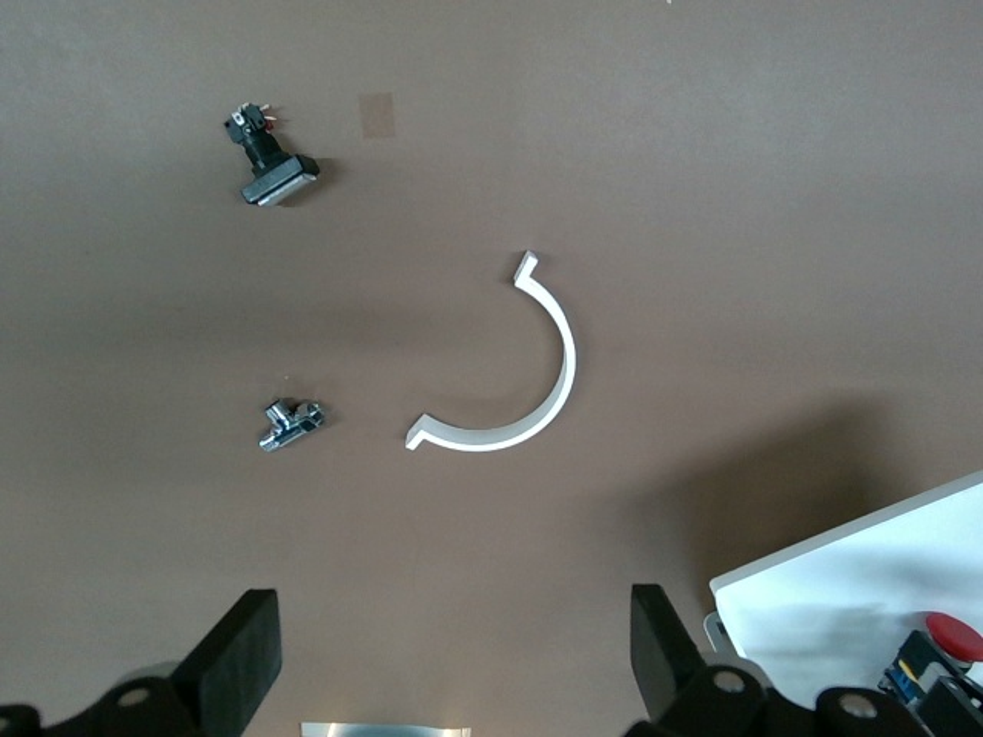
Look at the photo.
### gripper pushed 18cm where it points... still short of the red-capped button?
Yes

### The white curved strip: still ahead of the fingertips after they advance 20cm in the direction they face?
Yes

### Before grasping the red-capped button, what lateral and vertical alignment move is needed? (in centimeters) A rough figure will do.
Right: 33cm, down: 14cm

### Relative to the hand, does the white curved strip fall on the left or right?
Left

